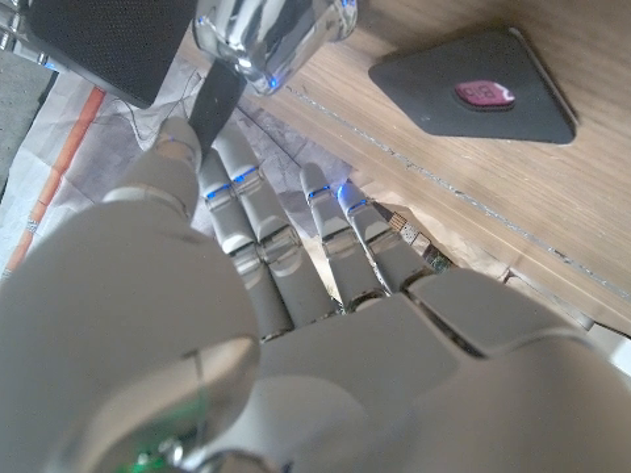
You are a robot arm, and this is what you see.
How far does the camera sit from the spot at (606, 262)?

I'd estimate 24.0 centimetres.

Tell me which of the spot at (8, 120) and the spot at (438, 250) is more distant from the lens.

The spot at (8, 120) is more distant.

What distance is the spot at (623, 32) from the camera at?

The spot at (623, 32) sits about 8.4 centimetres away.

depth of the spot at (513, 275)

I'd estimate 55.4 centimetres.

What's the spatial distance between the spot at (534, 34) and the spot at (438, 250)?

Close to 50.4 centimetres.

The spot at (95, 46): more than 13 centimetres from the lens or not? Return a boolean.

true

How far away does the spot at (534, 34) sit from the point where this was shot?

Its depth is about 10.1 centimetres.

